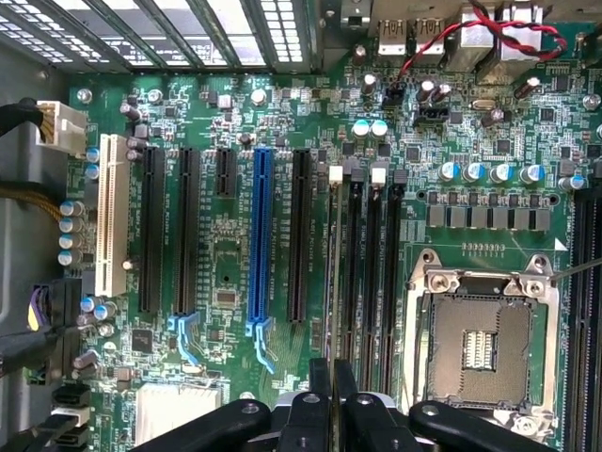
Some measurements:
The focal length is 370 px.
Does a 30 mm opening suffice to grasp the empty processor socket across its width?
No
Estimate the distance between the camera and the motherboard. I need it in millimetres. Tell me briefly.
Roughly 204 mm.
